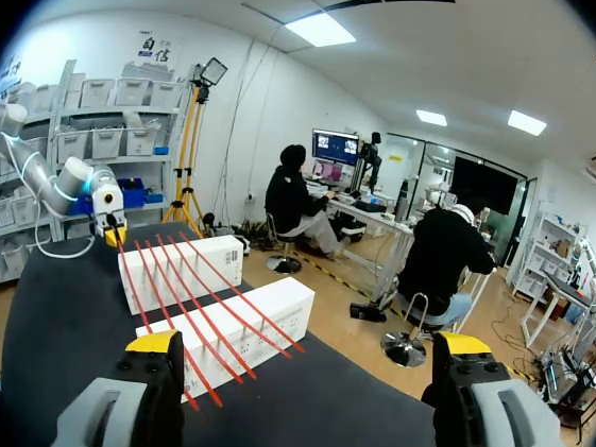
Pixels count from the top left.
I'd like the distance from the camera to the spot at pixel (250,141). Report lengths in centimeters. 282
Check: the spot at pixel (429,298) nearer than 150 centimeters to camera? Yes.
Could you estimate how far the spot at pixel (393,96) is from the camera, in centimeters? 339
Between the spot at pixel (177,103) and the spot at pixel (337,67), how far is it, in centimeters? 249
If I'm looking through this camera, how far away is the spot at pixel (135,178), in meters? 1.77
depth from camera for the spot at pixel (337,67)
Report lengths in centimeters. 286
